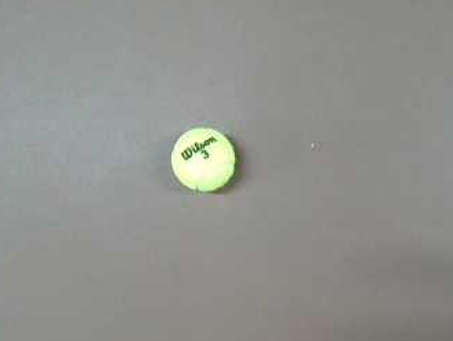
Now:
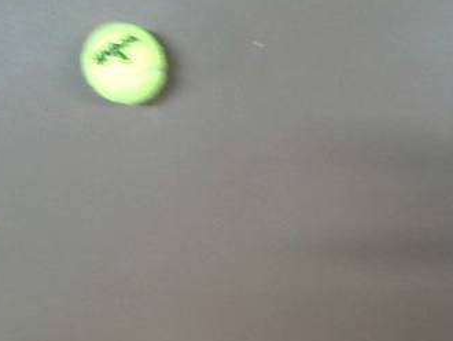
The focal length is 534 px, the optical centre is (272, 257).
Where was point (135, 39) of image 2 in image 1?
[214, 140]
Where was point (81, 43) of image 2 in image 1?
[171, 143]
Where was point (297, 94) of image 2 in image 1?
[343, 186]
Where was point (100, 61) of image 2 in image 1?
[186, 156]
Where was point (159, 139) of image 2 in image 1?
[226, 221]
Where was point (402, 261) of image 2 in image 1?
[438, 334]
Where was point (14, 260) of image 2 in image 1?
[94, 322]
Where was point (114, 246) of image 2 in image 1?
[181, 312]
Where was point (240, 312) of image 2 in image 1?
out of view
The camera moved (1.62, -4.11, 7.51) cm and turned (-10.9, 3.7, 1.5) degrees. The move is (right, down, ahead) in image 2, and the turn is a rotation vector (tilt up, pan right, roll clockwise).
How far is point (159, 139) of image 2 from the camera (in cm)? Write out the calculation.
Same point in image 1: (226, 221)
Lens distortion: small
Without the rotation = (226, 221) rotated by (10.9, -3.7, -1.5) degrees = (187, 117)
Shift in x = 187 - 159 = 28 px
Pixels from centre = 187 - 272 = -85 px
Depth = (focal length * move right - pixels from centre * move ahead) / shift = (534 * 1.62 - (-85) * 7.51) / 28 = (865.08 - (-638.35)) / 28 = 1503.43 / 28 = 53.7 cm
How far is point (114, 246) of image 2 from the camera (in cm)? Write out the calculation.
Same point in image 1: (181, 312)
Lens distortion: small
Without the rotation = (181, 312) rotated by (10.9, -3.7, -1.5) degrees = (145, 213)
Shift in y = 213 - 246 = -33 px
Pixels from centre = 213 - 257 = -44 px
Depth = (focal length * move down - pixels from centre * move ahead) / shift = (534 * (-4.11) - (-44) * 7.51) / (-33) = (-2194.74 - (-330.44)) / (-33) = -1864.3 / (-33) = 56.5 cm
